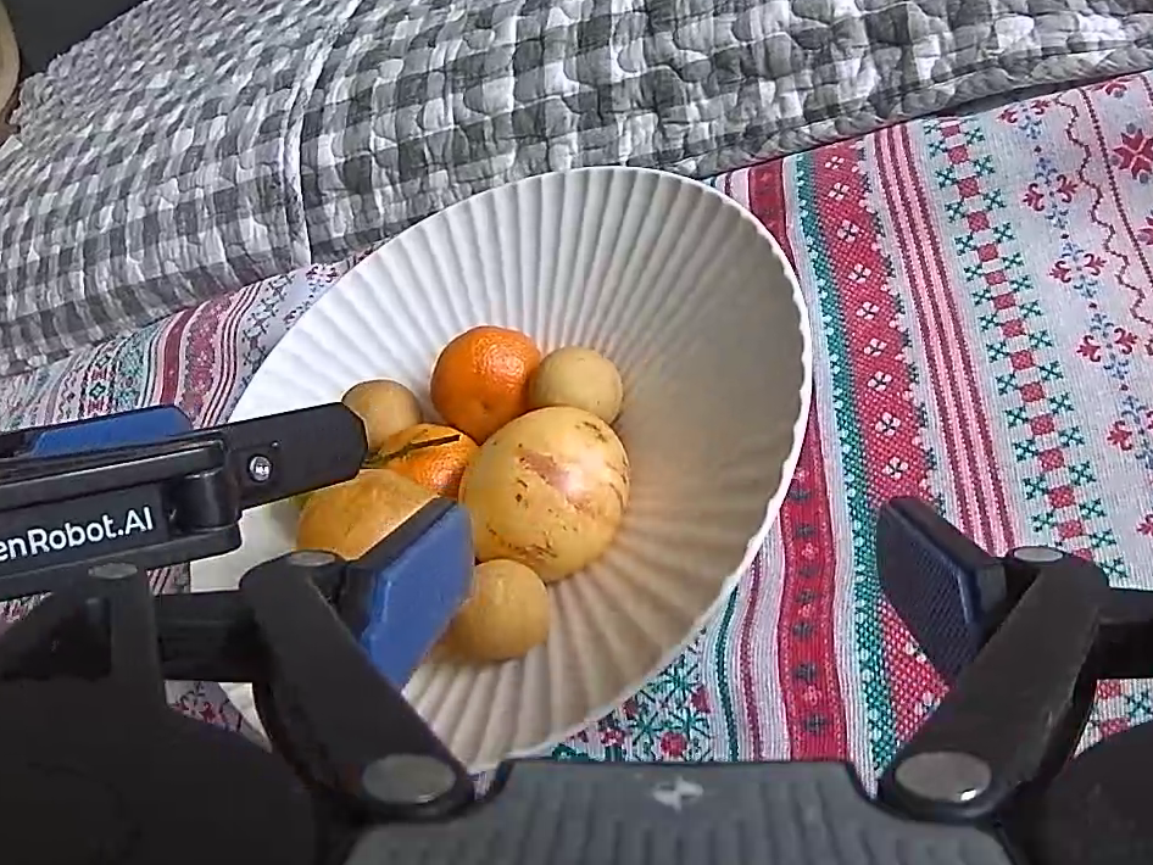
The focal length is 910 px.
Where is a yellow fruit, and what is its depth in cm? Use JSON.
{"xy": [542, 489], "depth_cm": 22.4}
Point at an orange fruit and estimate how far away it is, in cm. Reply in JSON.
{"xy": [482, 374], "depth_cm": 27.2}
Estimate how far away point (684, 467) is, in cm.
24.2
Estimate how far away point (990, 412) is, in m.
0.24
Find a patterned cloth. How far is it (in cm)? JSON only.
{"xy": [1084, 335], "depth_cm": 23.9}
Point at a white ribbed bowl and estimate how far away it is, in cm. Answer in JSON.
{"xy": [636, 263], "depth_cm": 29.2}
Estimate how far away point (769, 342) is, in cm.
23.8
